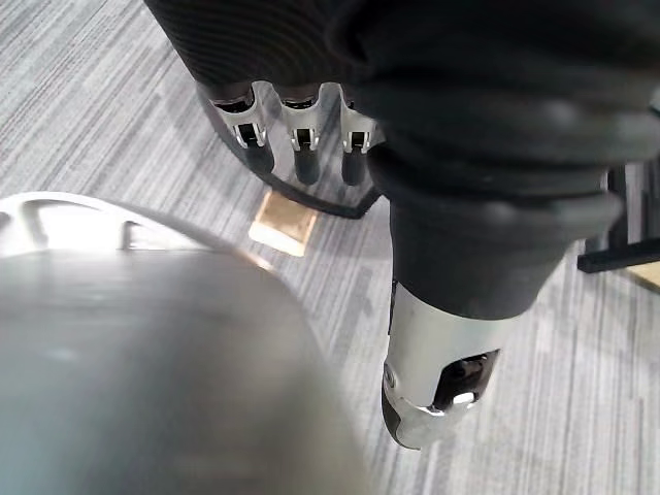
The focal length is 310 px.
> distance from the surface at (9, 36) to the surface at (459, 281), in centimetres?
Around 88.2 centimetres.
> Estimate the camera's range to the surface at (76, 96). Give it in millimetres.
Approximately 560 millimetres.
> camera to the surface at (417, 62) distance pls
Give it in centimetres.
The camera is 5.5 centimetres from the surface at (417, 62).
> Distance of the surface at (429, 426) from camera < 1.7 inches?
No
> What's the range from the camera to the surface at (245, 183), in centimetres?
Roughly 61.2 centimetres.
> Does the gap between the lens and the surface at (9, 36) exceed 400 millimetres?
Yes
